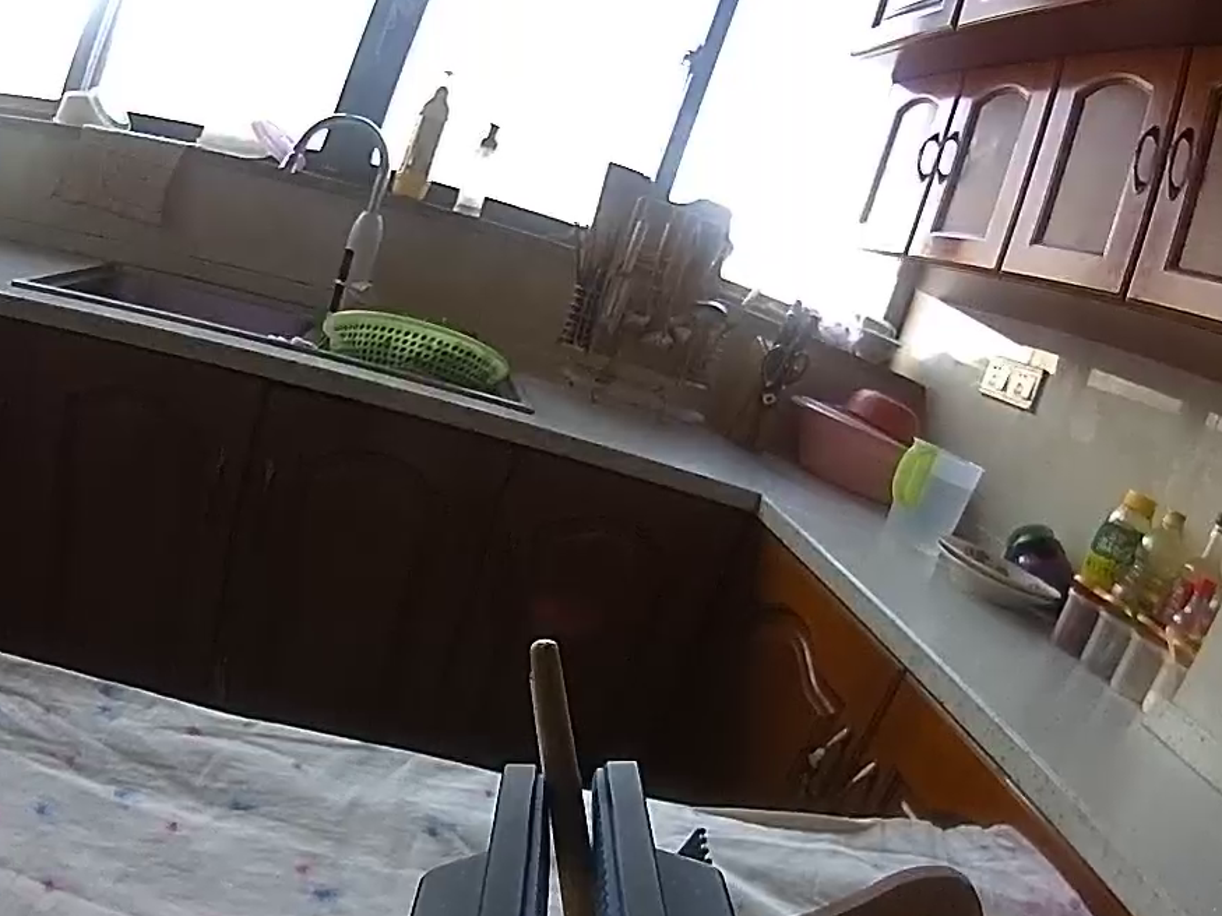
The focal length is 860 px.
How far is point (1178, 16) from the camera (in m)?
0.743
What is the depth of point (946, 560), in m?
1.158
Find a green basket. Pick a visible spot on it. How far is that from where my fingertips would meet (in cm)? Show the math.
Where the fingertips would meet: pixel (570, 795), depth: about 13.1 cm
Green basket: pixel (398, 344), depth: about 118.4 cm
Ahead = object depth - fingertip depth = 118.4 - 13.1 = 105.3 cm
Right of the fingertips: about -24.8 cm
Down from the fingertips: about -36.0 cm
Distance = sqrt(ahead^2 + right^2 + down^2) = sqrt(105.3^2 + (-24.8)^2 + (-36.0)^2) = 114.0 cm
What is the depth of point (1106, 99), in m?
0.963
